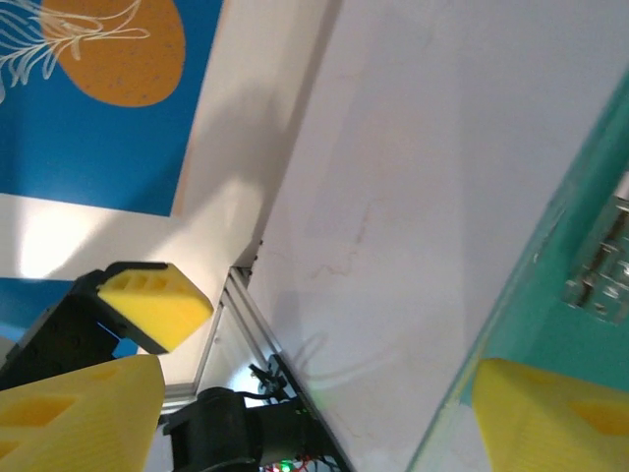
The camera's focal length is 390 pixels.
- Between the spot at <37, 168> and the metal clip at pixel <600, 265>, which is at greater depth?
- the spot at <37, 168>
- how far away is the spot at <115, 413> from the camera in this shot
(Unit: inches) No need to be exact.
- 3 in
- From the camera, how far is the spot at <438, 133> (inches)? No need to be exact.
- 14 in
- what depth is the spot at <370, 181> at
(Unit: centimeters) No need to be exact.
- 42 cm
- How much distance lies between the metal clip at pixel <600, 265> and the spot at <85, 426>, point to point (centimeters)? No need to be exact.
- 27 cm
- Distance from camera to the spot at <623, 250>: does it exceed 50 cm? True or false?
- false
